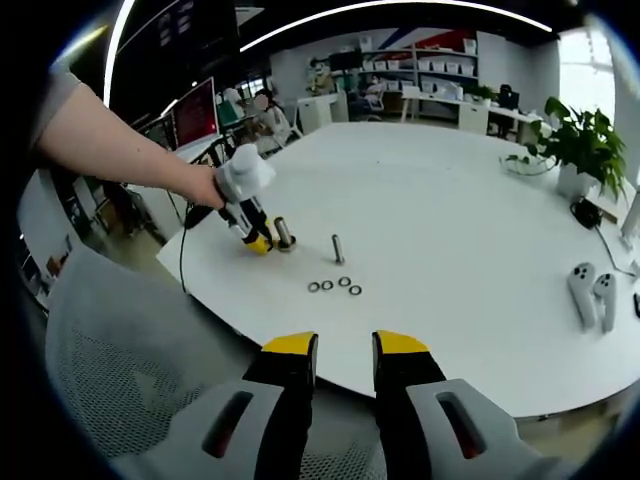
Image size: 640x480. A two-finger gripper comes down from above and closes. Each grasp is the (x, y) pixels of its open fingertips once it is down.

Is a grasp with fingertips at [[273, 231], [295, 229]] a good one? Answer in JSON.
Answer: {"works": true}

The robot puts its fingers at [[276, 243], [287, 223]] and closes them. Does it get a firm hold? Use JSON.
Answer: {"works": true}

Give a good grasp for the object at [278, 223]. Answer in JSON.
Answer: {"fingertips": [[269, 234], [297, 230]]}

